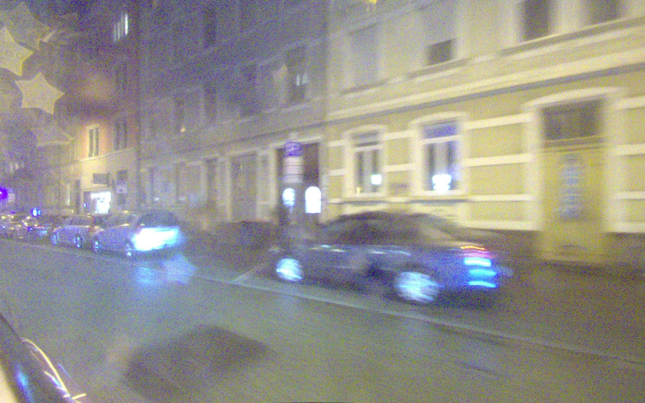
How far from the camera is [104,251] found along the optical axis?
11.9 m

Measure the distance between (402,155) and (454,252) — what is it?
18.0 feet

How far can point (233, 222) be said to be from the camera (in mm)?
14899

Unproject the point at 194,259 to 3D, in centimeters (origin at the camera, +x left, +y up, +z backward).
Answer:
(403, -187, -1095)

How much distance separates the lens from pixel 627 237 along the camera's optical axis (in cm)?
697

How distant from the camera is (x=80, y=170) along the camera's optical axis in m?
25.2

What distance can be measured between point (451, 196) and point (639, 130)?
4.02m

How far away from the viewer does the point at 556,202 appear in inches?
314

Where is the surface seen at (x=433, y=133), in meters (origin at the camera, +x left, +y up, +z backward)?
(-3.36, 1.88, -9.75)

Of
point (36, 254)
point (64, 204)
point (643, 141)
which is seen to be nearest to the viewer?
point (643, 141)

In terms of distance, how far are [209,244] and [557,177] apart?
13177 millimetres

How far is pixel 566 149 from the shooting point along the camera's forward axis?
7867 millimetres

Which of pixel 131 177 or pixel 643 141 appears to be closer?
pixel 643 141

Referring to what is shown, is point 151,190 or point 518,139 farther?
point 151,190

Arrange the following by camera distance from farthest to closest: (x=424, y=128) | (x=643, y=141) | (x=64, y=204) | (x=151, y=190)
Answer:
(x=64, y=204), (x=151, y=190), (x=424, y=128), (x=643, y=141)

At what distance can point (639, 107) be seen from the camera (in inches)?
275

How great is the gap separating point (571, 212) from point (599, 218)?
521 millimetres

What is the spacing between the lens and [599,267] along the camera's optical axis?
7.44 meters

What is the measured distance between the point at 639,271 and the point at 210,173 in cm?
1533

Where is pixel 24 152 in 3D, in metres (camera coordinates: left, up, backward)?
(30.31, 4.78, -34.63)

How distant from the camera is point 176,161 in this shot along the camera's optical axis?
17.2 meters

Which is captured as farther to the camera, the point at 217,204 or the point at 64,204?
the point at 64,204

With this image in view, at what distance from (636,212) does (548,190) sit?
5.30 feet
